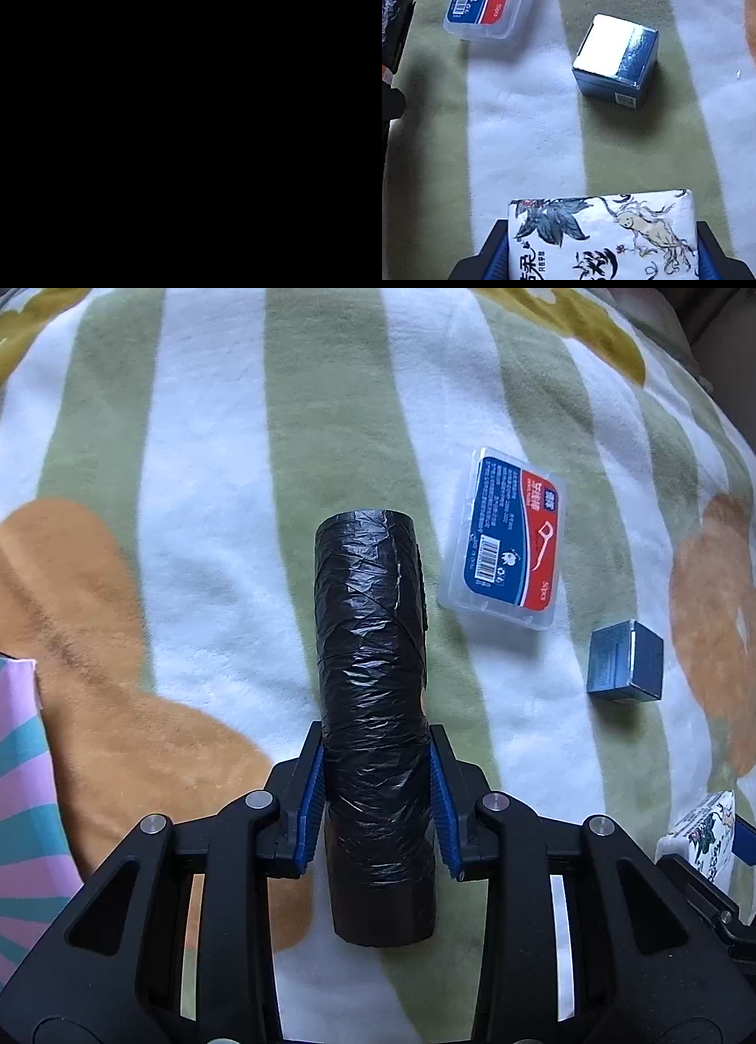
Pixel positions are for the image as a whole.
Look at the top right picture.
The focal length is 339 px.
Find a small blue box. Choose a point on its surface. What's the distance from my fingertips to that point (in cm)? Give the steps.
Where the fingertips would meet: at (602, 235), depth ≈ 12.9 cm
Small blue box: at (617, 61), depth ≈ 17.2 cm
Ahead = object depth - fingertip depth = 17.2 - 12.9 = 4.3 cm
Right of the fingertips ≈ 0.8 cm
Down from the fingertips ≈ -7.9 cm
Straight-line distance = √(ahead² + right² + down²) = √(4.3² + 0.8² + (-7.9)²) = 9.0 cm
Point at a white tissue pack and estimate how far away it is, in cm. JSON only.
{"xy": [603, 263], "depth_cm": 10.0}
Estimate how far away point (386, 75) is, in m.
0.179
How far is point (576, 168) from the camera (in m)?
0.189
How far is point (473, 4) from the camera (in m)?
0.197
